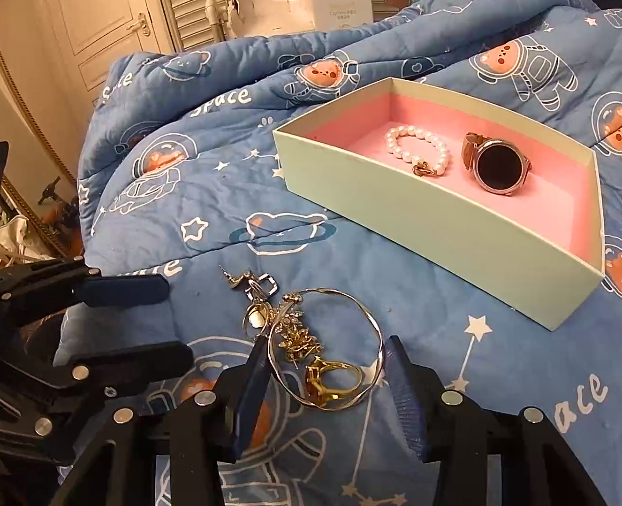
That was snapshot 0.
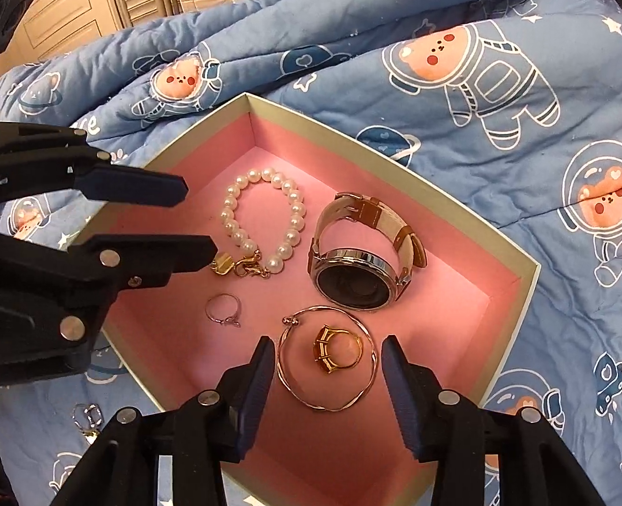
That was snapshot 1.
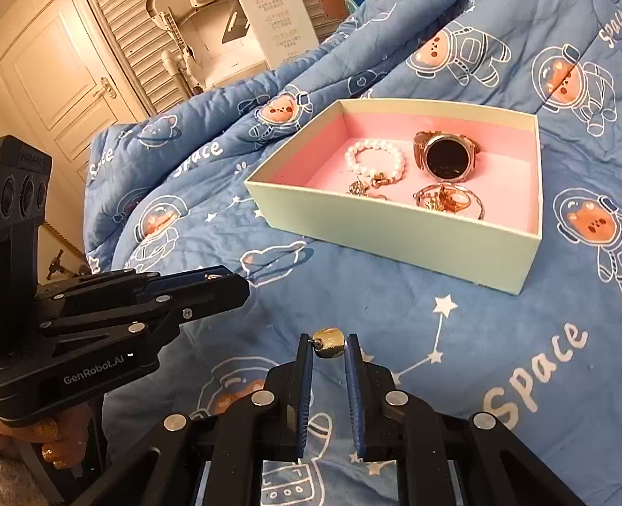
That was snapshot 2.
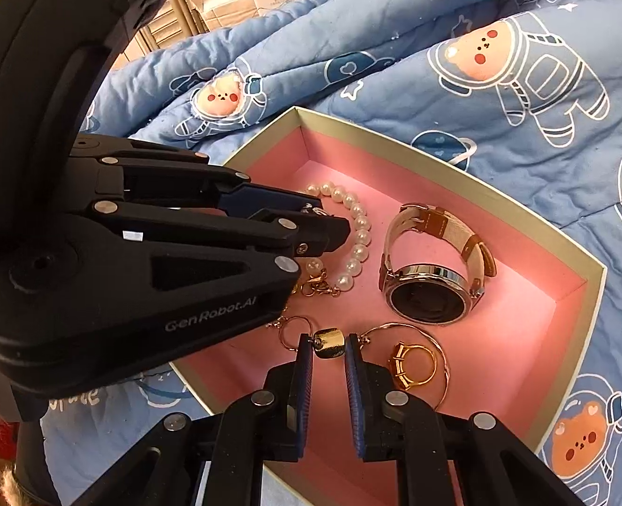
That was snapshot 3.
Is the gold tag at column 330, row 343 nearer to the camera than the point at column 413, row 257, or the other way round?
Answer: gold tag at column 330, row 343
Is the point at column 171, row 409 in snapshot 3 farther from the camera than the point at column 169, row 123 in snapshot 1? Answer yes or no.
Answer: no
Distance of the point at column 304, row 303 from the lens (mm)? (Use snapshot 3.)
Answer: 155
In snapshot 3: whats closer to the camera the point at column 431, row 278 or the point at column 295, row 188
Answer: point at column 431, row 278
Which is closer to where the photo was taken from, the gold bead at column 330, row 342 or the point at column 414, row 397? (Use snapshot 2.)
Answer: point at column 414, row 397
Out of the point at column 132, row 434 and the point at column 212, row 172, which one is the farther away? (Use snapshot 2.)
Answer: point at column 212, row 172
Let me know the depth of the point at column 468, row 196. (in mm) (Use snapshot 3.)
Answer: 125
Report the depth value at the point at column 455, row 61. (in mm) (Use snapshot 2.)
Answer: 220
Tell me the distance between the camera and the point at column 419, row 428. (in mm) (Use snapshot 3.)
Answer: 61
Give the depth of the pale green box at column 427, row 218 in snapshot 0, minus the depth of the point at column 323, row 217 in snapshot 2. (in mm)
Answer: -57
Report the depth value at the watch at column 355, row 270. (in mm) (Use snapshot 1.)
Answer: 122
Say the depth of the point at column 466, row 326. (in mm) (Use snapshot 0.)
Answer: 121
